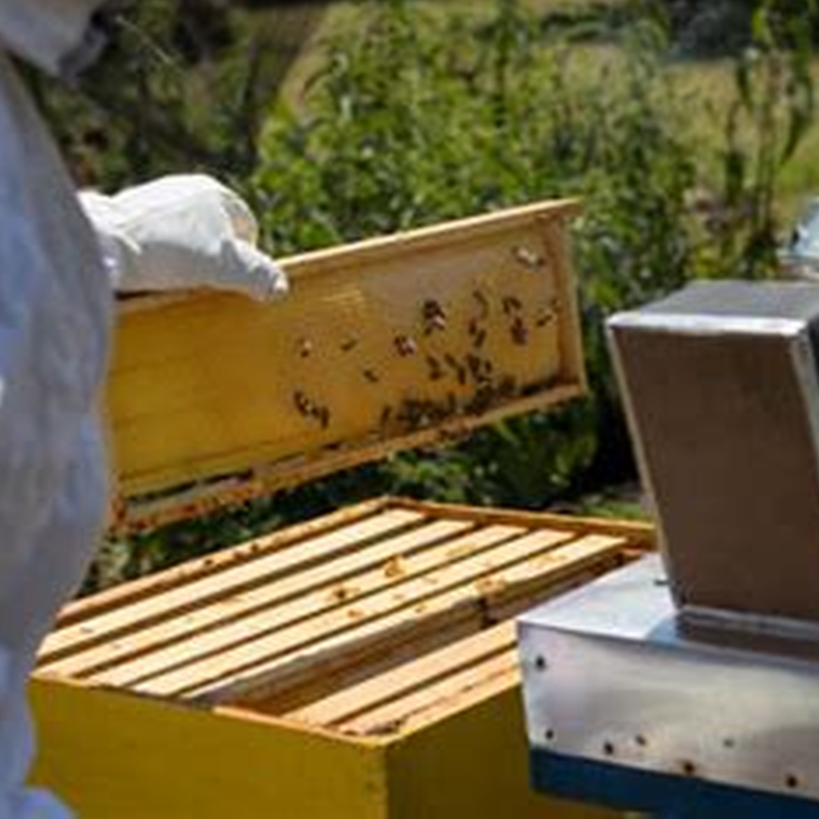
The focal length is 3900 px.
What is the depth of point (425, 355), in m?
2.855
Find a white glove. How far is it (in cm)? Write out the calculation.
Pixel: (183, 239)
Edges: (82, 208), (281, 271)
Size in the image = sqrt((281 - 82)**2 + (271 - 208)**2) = 209 px
Actual size ~ 13.1 cm
Distance from the camera = focal length * actual size / size in the image = 3900 * 13.1 / 209 = 244.4 cm
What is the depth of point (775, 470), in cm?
221.7
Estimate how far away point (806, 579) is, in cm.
225.4
